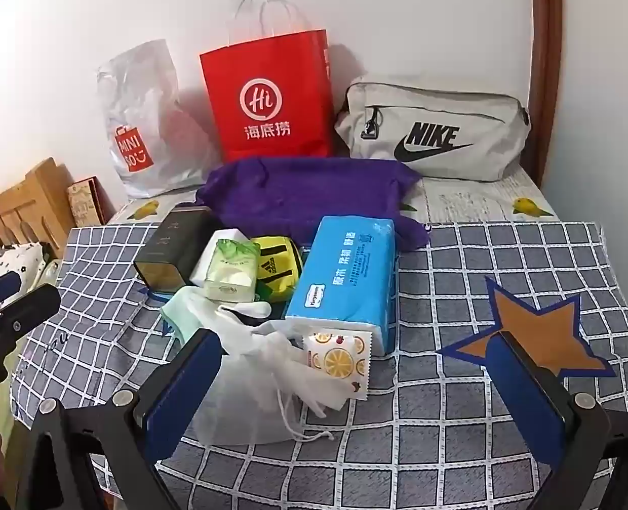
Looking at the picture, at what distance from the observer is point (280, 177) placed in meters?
0.593

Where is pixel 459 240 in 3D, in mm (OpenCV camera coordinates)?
(192, -18, 381)

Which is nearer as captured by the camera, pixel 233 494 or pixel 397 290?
pixel 233 494

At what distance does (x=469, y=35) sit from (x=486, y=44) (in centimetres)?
4.6

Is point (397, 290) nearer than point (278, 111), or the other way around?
point (397, 290)

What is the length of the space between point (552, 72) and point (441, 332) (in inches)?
25.36

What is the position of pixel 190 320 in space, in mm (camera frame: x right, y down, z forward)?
(-135, 71, 316)

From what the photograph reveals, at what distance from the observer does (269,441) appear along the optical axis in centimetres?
24.3

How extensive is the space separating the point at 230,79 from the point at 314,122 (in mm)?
190

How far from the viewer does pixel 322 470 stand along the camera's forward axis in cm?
20.5

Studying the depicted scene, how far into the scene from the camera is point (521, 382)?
7.2 centimetres

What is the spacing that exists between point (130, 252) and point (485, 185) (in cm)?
65.0

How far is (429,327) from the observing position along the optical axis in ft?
0.996

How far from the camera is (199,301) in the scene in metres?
0.305

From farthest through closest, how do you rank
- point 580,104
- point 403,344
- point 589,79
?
point 580,104 → point 589,79 → point 403,344

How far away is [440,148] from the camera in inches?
19.32

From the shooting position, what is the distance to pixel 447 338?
28.7 cm

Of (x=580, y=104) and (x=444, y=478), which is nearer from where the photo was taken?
(x=444, y=478)

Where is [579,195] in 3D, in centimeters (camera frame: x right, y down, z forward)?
(54.2, -12.0, 46.2)

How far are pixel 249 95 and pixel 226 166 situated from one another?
5.87 inches

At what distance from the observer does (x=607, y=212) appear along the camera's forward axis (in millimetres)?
372

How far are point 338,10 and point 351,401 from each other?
682mm

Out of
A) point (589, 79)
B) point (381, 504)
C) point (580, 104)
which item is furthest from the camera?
point (580, 104)
